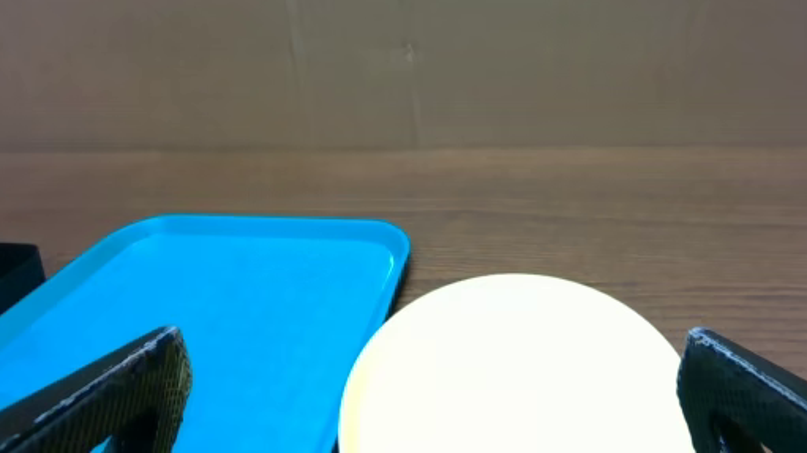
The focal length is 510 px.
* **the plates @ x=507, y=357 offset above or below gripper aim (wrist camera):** 16.8 cm down
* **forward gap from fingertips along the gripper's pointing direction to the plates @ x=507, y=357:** 16.7 cm
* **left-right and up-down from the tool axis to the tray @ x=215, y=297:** 17.7 cm to the left / 19.7 cm down
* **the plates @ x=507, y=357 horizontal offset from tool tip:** 4.6 cm to the right
